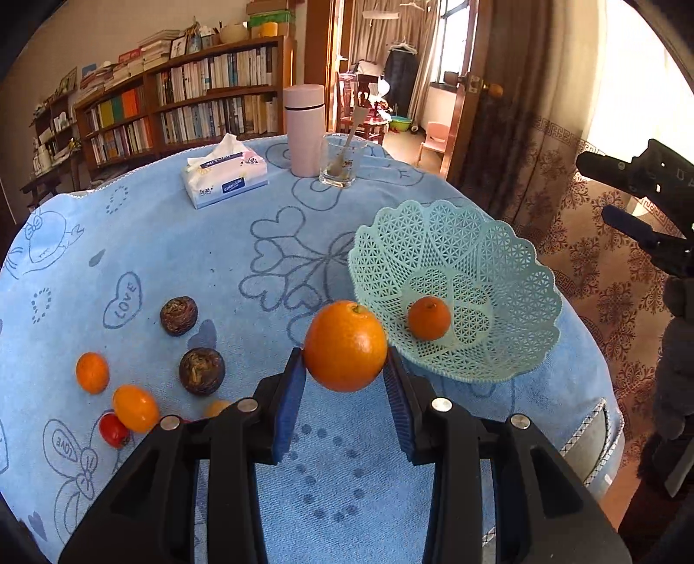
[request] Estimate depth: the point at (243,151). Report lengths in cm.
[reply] Roughly 37.5 centimetres from the viewpoint.
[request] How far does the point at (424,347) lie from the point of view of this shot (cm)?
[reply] 22.7 centimetres from the camera.
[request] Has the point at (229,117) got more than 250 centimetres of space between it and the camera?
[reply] No
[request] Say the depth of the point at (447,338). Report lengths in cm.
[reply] 23.7 centimetres, roughly.
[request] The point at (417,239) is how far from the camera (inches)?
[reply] About 11.6 inches from the camera.
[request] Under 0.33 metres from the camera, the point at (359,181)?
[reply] No
